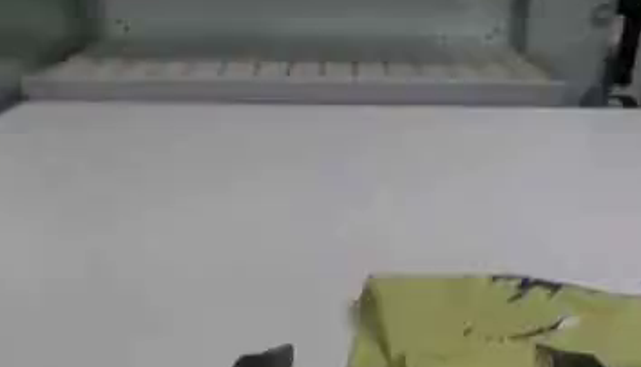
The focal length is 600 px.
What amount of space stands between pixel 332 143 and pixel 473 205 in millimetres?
165

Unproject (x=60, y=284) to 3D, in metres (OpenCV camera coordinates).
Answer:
(-0.141, 0.056, 0.340)

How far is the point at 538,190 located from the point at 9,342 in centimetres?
36.1

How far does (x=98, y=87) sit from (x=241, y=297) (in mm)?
793

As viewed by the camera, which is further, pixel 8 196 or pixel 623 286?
pixel 8 196

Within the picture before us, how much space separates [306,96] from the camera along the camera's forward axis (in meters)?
1.018

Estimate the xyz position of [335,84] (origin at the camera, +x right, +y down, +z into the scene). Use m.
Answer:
(0.029, -0.166, 1.017)

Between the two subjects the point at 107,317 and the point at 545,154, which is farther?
the point at 545,154

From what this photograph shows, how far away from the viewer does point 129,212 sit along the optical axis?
422 millimetres

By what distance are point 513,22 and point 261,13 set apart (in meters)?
0.551

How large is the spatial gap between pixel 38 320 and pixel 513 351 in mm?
234

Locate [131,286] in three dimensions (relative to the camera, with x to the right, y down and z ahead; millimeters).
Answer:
(-103, 57, 336)

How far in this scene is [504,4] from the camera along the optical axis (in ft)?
4.281

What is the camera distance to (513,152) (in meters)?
0.528

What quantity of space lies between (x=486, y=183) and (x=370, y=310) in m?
0.199

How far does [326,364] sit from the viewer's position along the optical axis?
0.272 m

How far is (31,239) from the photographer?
1.276ft

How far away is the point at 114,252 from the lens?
1.222ft

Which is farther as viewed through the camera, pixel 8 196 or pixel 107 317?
pixel 8 196

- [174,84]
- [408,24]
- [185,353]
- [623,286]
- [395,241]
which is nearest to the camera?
[185,353]

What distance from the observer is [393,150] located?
1.749 ft

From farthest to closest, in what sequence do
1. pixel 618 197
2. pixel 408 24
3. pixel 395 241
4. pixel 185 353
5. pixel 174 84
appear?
pixel 408 24 > pixel 174 84 > pixel 618 197 > pixel 395 241 > pixel 185 353

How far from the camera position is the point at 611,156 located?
20.36 inches
